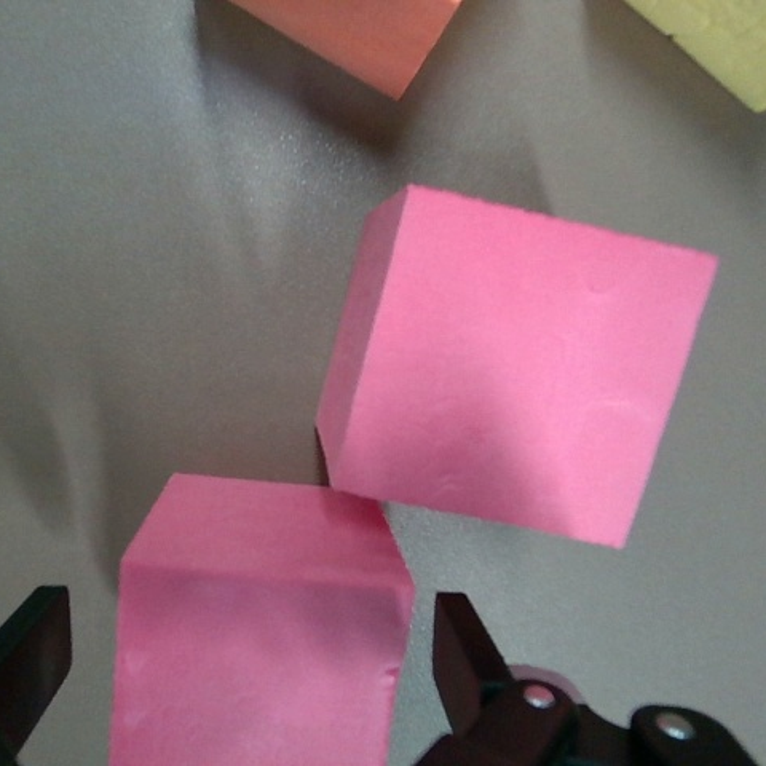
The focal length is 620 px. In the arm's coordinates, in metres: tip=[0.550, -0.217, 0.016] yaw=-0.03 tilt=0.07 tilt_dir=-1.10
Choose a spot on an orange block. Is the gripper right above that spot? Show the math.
Orange block: at (380, 40)
Spot straight below the gripper: (253, 623)
Offset right in the picture ≈ 0.033 m
Offset up in the picture ≈ 0.141 m
Picture right, in the arm's axes = (cos(yaw), sin(yaw)) = (cos(-0.03), sin(-0.03)) = (1.000, -0.030)
Picture up, in the arm's axes = (-sin(yaw), cos(yaw)) = (0.030, 1.000)
Move = offset right · picture right + offset up · picture up = 0.033 · (1.000, -0.030) + 0.141 · (0.030, 1.000) = (0.037, 0.140) m
Target = tip + move = (0.550, -0.217) + (0.037, 0.140) = (0.587, -0.077) m
Length of the move = √(0.037² + 0.140²) = 0.145 m
Lined up (within 0.02 m)? 0.145 ≥ 0.02, so no
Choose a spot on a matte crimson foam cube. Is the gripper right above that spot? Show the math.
Matte crimson foam cube: at (513, 347)
Spot straight below the gripper: (253, 623)
Offset right in the picture ≈ 0.053 m
Offset up in the picture ≈ 0.076 m
Picture right, in the arm's axes = (cos(yaw), sin(yaw)) = (cos(-0.03), sin(-0.03)) = (1.000, -0.030)
Picture up, in the arm's axes = (-sin(yaw), cos(yaw)) = (0.030, 1.000)
Move = offset right · picture right + offset up · picture up = 0.053 · (1.000, -0.030) + 0.076 · (0.030, 1.000) = (0.055, 0.074) m
Target = tip + move = (0.550, -0.217) + (0.055, 0.074) = (0.605, -0.143) m
Length of the move = √(0.055² + 0.074²) = 0.092 m
Lined up (within 0.02 m)? 0.092 ≥ 0.02, so no
